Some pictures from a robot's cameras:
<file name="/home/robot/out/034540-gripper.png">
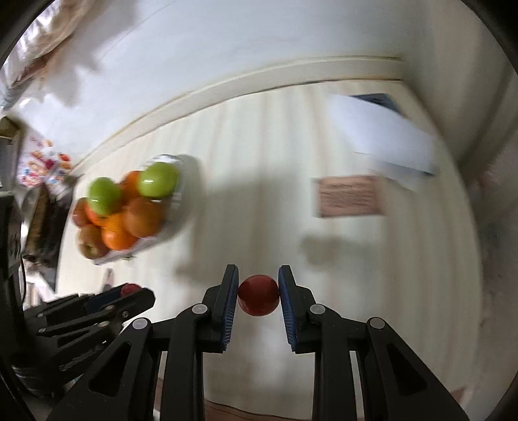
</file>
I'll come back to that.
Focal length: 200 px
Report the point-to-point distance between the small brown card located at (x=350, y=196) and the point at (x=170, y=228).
~0.234 metres.
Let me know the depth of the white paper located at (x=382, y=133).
~0.180 metres.
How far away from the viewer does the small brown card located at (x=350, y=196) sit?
~0.199 metres.
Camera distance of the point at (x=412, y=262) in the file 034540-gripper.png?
~0.153 metres.
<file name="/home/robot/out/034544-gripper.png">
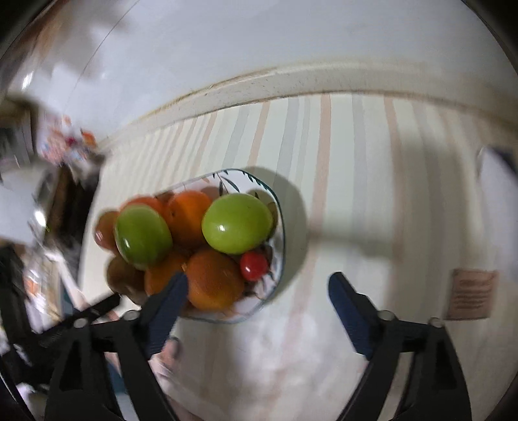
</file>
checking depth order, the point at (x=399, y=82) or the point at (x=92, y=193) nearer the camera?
The point at (x=399, y=82).
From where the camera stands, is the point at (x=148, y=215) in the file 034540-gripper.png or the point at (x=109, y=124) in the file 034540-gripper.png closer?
The point at (x=148, y=215) in the file 034540-gripper.png.
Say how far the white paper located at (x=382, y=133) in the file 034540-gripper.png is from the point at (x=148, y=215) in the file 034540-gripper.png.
~0.295 metres.
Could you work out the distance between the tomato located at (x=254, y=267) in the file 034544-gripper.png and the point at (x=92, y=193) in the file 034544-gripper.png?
~0.653 metres.
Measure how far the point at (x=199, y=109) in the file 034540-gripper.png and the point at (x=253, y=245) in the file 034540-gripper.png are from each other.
~0.306 metres.
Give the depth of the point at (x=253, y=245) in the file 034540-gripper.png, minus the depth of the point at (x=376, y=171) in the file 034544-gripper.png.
0.051 metres.
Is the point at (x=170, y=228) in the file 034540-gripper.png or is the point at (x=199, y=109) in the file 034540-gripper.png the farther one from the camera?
The point at (x=199, y=109) in the file 034540-gripper.png.
